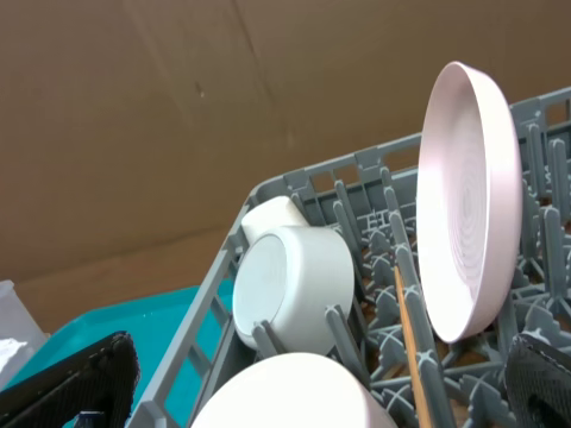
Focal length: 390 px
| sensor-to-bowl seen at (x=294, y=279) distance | 27.8 centimetres |
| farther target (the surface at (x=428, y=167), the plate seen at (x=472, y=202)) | the surface at (x=428, y=167) |
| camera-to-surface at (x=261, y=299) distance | 29.8 centimetres |
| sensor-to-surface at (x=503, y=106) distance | 19.4 centimetres |
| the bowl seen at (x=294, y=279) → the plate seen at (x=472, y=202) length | 14.3 centimetres |
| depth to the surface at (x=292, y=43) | 54.6 centimetres |
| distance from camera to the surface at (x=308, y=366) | 21.0 centimetres |
